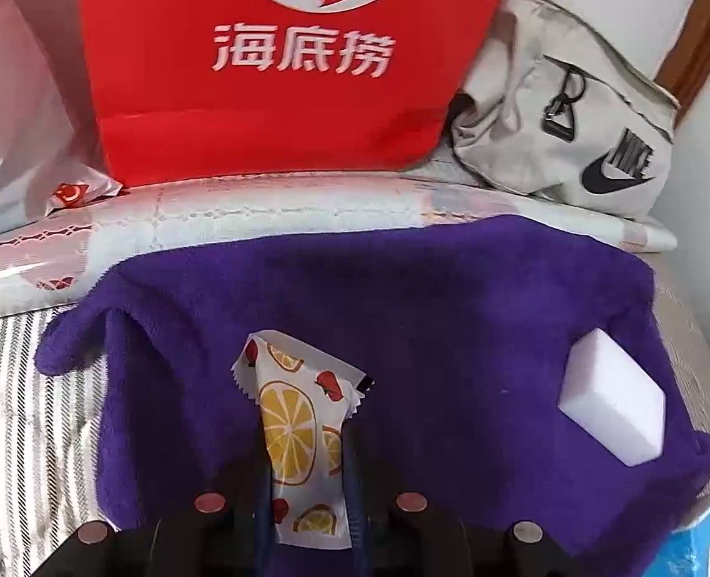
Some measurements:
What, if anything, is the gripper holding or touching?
The gripper has a small white packet printed with orange slices and strawberries between its fingers.

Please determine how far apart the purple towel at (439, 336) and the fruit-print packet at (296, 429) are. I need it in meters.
0.113 m

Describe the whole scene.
A purple cloth is spread over a striped surface, with a white block on its right side and a fruit-patterned packet at the gripper. Behind the cloth are a rolled, pale patterned sheet, a red bag with white Chinese characters, and a light-colored Nike bag. Part of a whitish bag shows at the left edge.

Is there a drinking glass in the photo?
No, there isn't one.

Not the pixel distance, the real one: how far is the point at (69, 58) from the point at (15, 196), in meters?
0.085 m

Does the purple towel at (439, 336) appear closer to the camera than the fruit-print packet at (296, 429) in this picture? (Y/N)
N

